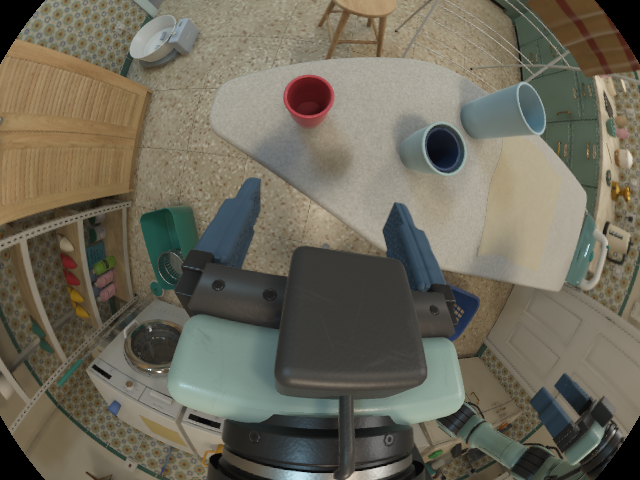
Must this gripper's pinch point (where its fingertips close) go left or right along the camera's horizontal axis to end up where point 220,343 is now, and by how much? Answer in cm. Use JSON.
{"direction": "left", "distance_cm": 3.2}

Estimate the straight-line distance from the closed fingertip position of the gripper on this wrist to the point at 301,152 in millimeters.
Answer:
182

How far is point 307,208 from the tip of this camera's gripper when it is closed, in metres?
1.059

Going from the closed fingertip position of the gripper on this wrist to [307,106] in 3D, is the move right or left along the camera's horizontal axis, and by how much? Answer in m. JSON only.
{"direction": "left", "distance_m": 0.023}

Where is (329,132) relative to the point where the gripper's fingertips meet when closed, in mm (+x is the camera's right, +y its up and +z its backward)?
(9, 133, -140)

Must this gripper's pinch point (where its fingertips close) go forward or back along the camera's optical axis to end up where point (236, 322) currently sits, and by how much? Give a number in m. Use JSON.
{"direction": "back", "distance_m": 0.096}

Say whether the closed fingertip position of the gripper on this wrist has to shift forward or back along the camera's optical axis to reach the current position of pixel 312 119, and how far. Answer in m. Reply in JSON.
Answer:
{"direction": "forward", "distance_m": 0.070}

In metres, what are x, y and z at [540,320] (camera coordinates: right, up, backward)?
(1.799, -0.657, -1.056)

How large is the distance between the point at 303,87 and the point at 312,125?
53 millimetres

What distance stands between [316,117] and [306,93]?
7.1 cm

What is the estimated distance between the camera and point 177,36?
687 millimetres

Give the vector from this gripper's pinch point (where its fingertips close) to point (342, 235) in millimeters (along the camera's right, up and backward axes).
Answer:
(124, 1, -1097)

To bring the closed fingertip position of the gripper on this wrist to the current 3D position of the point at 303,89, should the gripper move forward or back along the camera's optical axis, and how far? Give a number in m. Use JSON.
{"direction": "forward", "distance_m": 0.080}

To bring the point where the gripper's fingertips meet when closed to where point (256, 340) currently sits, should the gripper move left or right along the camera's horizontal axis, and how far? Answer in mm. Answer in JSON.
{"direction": "left", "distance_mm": 22}

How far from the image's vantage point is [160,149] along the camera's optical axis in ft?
3.436

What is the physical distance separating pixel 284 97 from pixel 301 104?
3.17 inches

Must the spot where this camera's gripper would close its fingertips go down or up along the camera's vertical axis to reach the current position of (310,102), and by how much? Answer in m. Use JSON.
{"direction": "up", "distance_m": 0.176}

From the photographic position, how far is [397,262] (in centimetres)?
5.8

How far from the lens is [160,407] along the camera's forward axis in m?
0.601

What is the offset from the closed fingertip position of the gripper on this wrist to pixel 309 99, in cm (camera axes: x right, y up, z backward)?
(-1.9, 17.6, -11.4)
